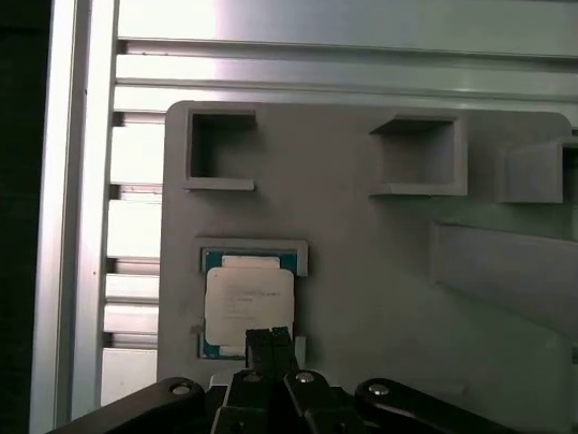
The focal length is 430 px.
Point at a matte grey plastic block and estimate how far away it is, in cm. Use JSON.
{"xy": [547, 171], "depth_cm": 19.0}
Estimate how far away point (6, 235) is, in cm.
107.2
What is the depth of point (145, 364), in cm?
22.9
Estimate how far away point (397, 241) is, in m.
0.22
